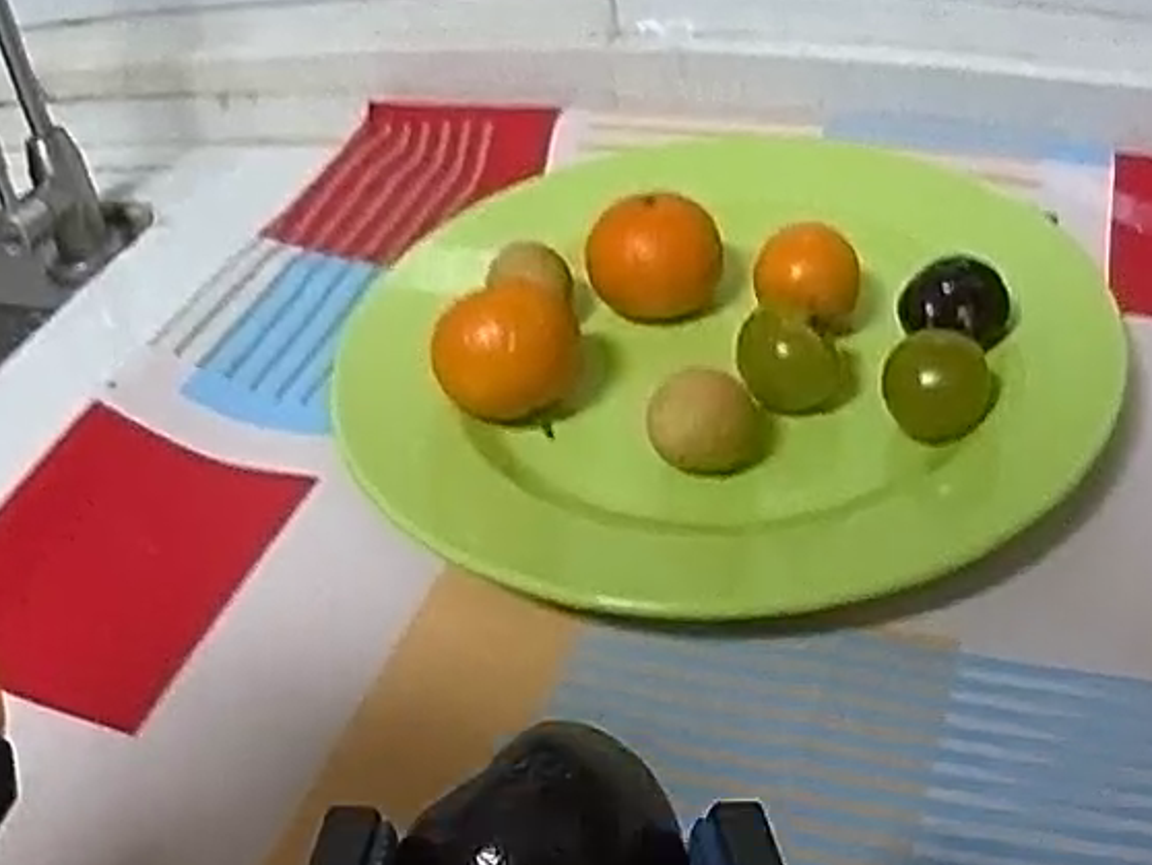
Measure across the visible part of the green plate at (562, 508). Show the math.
Real size ~ 21.1 cm
Edge pixels: (335, 377), (1126, 377)
Apparent size = 1126 - 335 = 791 px
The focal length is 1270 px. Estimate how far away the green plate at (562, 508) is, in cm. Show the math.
Distance = focal length * real size / apparent size = 1270 * 21.1 / 791 = 33.9 cm
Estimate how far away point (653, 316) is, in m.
0.364
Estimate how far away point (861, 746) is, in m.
0.253
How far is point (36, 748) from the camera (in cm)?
28.5
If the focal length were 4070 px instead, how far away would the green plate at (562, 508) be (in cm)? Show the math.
Distance = focal length * real size / apparent size = 4070 * 21.1 / 791 = 108.6 cm
